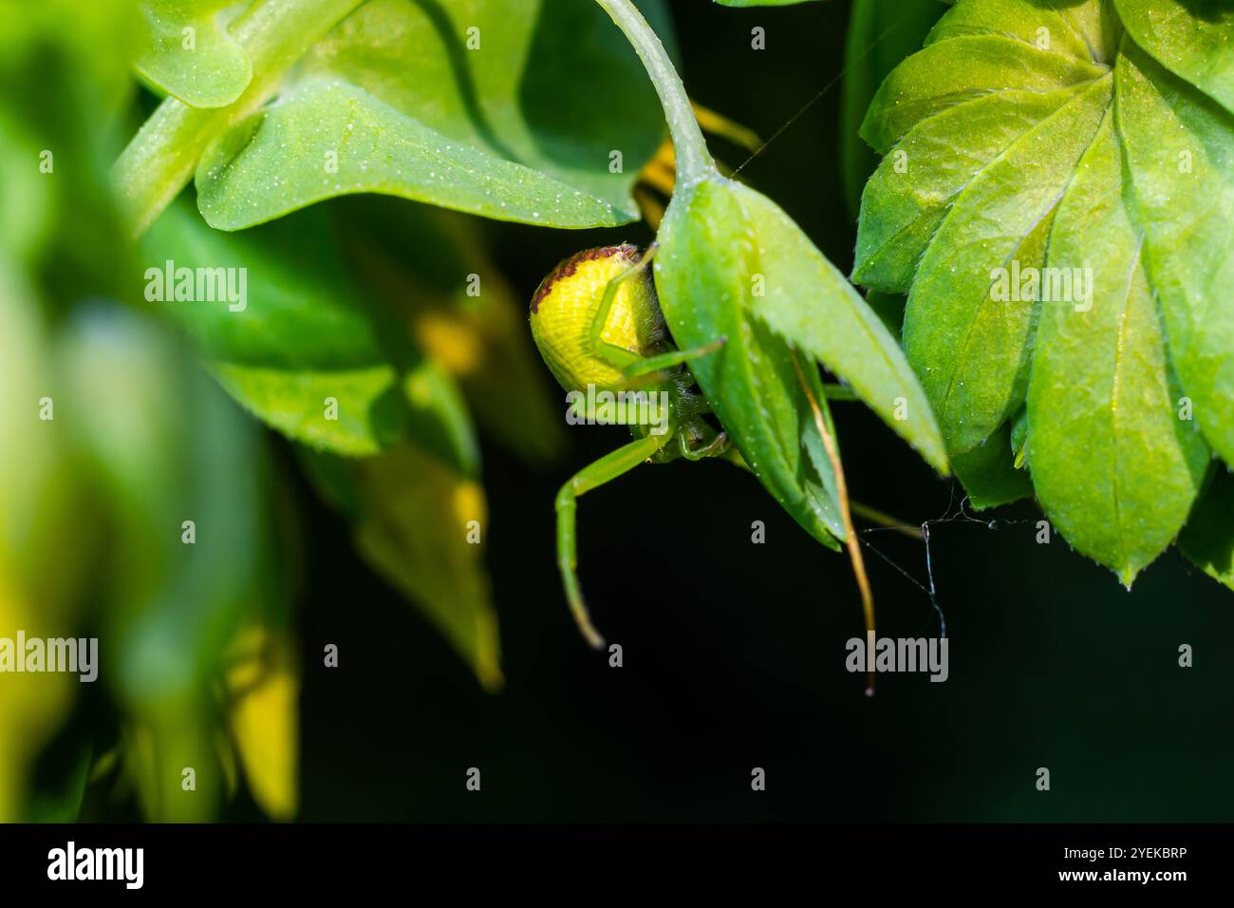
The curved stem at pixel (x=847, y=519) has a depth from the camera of 0.048 metres.
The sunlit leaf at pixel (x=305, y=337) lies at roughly 0.060 metres from the camera.
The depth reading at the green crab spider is 0.055 metres.
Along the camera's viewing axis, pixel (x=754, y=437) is 0.047 metres out.
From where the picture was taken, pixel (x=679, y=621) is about 0.077 metres away.
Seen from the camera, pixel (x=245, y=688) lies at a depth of 0.064 metres.
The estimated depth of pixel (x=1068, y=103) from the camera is 0.049 metres.
